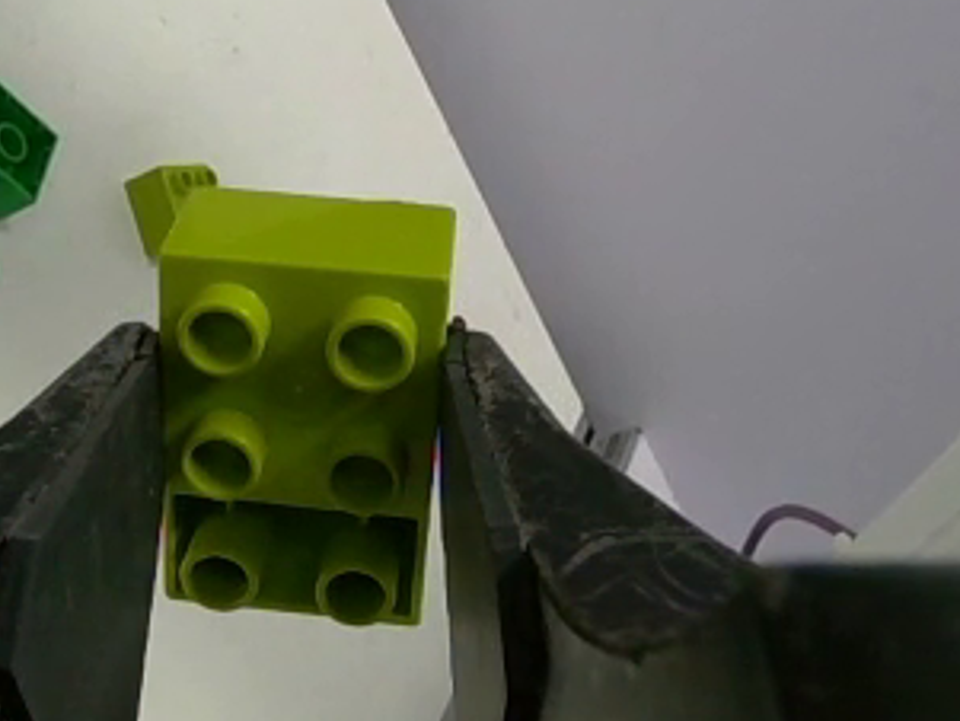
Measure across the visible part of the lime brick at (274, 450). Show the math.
True size ~ 4.9 cm
Edge pixels: (260, 606), (297, 196)
Size in pixels = sqrt((297 - 260)**2 + (606 - 196)**2) = 412 px
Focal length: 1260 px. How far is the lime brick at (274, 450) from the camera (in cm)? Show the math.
Distance from the camera = focal length * true size / size in pixels = 1260 * 4.9 / 412 = 15.0 cm
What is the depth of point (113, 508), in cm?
10.9
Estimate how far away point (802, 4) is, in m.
0.74
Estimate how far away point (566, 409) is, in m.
0.79
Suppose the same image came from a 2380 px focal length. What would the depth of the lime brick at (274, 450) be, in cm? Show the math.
Distance from the camera = focal length * true size / size in pixels = 2380 * 4.9 / 412 = 28.3 cm
